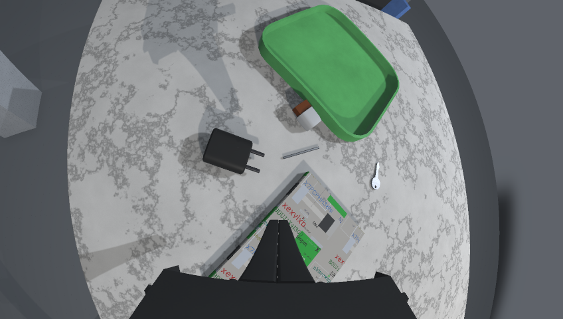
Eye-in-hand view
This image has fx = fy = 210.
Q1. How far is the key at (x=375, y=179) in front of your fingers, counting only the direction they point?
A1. Close to 13.6cm.

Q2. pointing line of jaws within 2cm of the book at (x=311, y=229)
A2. No

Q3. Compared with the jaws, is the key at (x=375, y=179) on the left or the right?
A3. Hmm, right.

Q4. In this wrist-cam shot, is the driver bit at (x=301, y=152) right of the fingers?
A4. Yes

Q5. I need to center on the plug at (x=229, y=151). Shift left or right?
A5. For the plug at (x=229, y=151), it's left.

